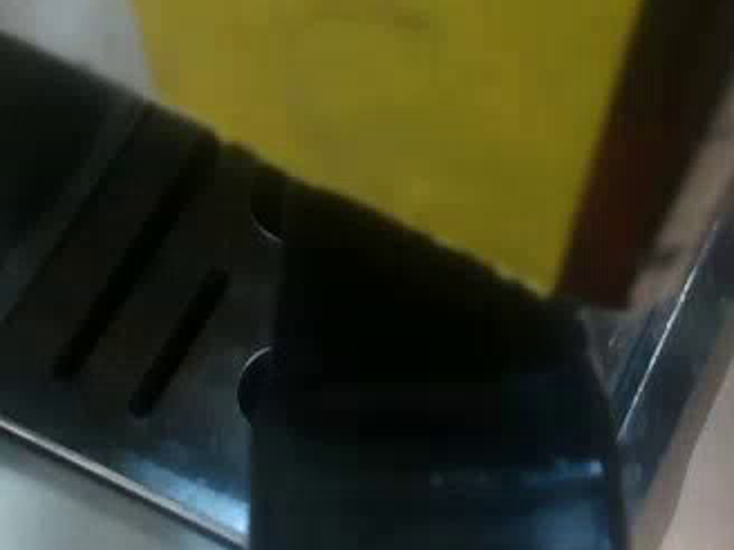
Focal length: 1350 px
Relative to the camera, the surface at (381, 280) sits at a depth of 10 centimetres.
The surface at (70, 432) lies at roughly 25 centimetres from the camera.
Judging by eye, the surface at (59, 497) is 24 centimetres from the camera.
